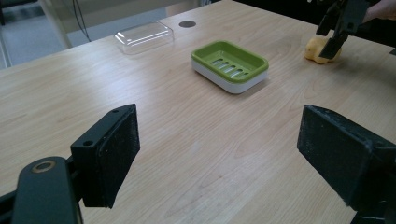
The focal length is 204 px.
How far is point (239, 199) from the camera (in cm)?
22.4
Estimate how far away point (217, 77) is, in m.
0.35
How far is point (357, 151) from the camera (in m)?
0.07
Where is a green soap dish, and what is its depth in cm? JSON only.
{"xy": [229, 64], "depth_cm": 40.1}
